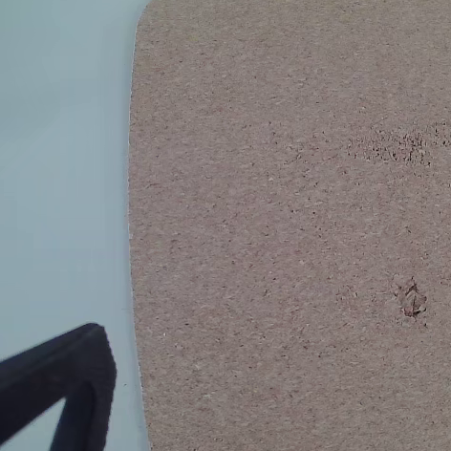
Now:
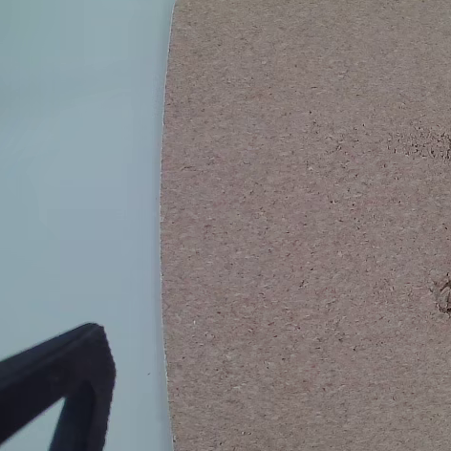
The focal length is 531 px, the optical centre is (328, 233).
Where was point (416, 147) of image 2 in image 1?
[377, 151]
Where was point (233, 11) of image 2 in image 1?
[194, 27]
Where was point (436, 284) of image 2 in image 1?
[400, 288]
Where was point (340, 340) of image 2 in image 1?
[305, 347]
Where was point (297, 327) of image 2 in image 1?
[262, 336]
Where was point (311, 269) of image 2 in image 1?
[273, 279]
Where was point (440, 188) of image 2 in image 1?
[402, 191]
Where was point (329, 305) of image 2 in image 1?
[292, 313]
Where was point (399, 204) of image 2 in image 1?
[361, 209]
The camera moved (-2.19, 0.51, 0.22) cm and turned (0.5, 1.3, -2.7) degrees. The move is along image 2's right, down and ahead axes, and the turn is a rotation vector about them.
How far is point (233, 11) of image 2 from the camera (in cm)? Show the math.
Match in image 1: (194, 27)
Lens distortion: too large to triangulate
Depth by eye ≈ 24.3 cm
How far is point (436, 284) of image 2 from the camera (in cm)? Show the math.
Match in image 1: (400, 288)
Lens distortion: small
With the camera's turn undone = (400, 288) rotated by (-0.5, -1.3, 2.7) degrees = (385, 296)
Parallax in x = 385 − 436 = -51 px
Pixels from centre = 385 − 328 = 57 px
Depth = (focal length × move right − pixels from centre × move ahead) / parallax = (531 × (-2.19) − 57 × 0.22) / (-51) = (-1162.89 − 12.54) / (-51) = -1175.43 / (-51) = 23.0 cm
